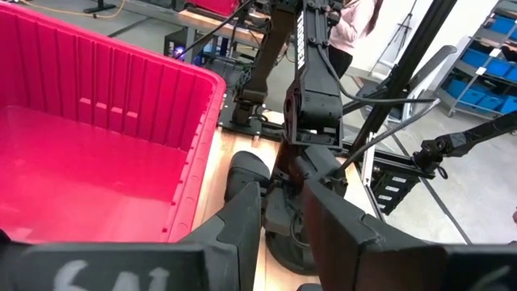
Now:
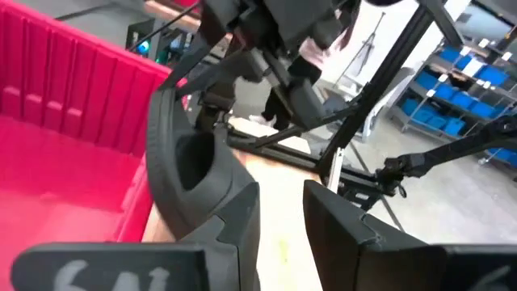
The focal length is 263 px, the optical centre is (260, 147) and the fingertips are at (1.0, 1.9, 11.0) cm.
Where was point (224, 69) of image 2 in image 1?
[257, 66]
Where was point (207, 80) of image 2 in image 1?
[241, 78]
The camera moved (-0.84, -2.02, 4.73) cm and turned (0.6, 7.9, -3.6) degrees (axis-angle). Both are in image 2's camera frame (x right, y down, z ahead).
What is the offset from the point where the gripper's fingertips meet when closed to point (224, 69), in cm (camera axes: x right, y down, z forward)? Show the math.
Match in image 1: (257, 66)
Lens distortion: small
Corrected for the turn = (257, 66) rotated by (-0.6, -7.9, 3.6) degrees = (226, 67)
Shift in x = 226 - 224 = 2 px, too small to triangulate
Depth by eye ≈ 20.7 cm
Right of the camera = (x - centre x) × depth / focal length = (224 - 260) × 20.7 / 263 = -2.8 cm
Down from the camera = (y - centre y) × depth / focal length = (69 - 147) × 20.7 / 263 = -6.1 cm
From the fingertips = (right, down, depth) - fingertips = (-2.8, -6.1, 20.7) - (1.0, 1.9, 11.0) = (-3.8, -8.0, 9.7) cm
Would the fingertips close on that exact spot? no
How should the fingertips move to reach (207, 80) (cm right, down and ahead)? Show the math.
Match in image 1: (241, 78)
Lens distortion: small
Corrected for the turn = (241, 78) rotated by (-0.6, -7.9, 3.6) degrees = (208, 77)
Shift in y = 77 - 80 = -3 px, too small to triangulate
Depth by eye ≈ 21.2 cm
Right of the camera = (x - centre x) × depth / focal length = (207 - 260) × 21.2 / 263 = -4.3 cm
Down from the camera = (y - centre y) × depth / focal length = (80 - 147) × 21.2 / 263 = -5.4 cm
From the fingertips = (right, down, depth) - fingertips = (-4.3, -5.4, 21.2) - (1.0, 1.9, 11.0) = (-5.3, -7.3, 10.2) cm
Would the fingertips close on that exact spot? no
